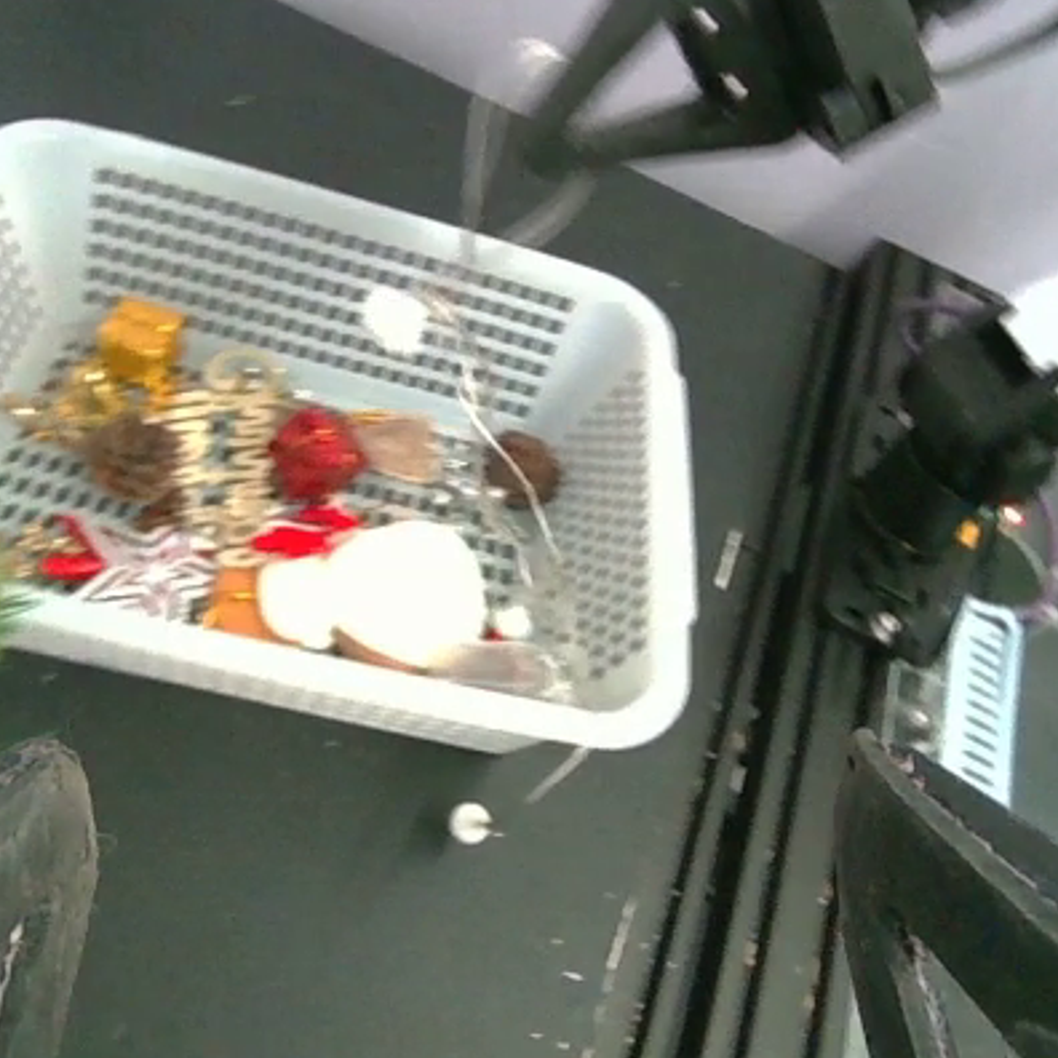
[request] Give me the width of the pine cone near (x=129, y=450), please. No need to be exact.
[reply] Approximately 4 cm
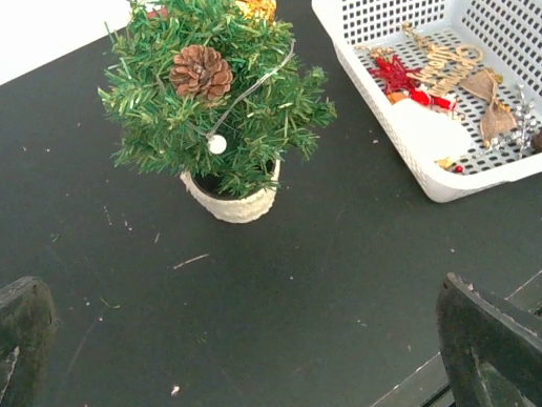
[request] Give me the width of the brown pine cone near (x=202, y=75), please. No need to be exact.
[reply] Approximately 4 cm
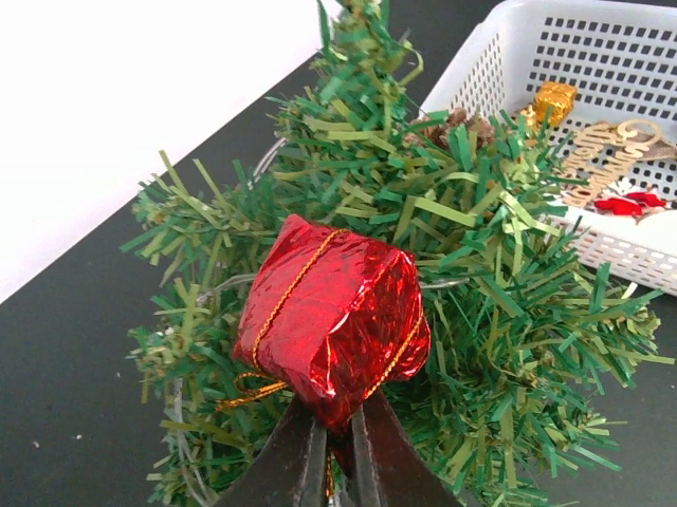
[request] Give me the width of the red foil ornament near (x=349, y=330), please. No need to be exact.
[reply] Approximately 4 cm
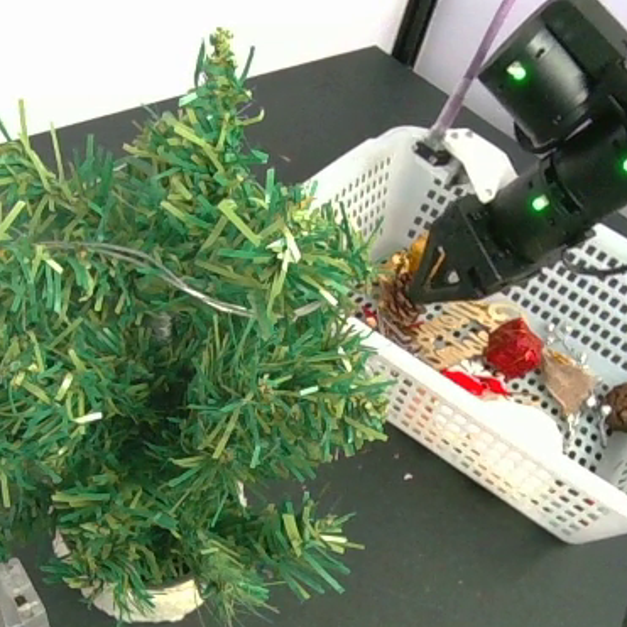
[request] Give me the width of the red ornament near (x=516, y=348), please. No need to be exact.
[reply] Approximately 5 cm
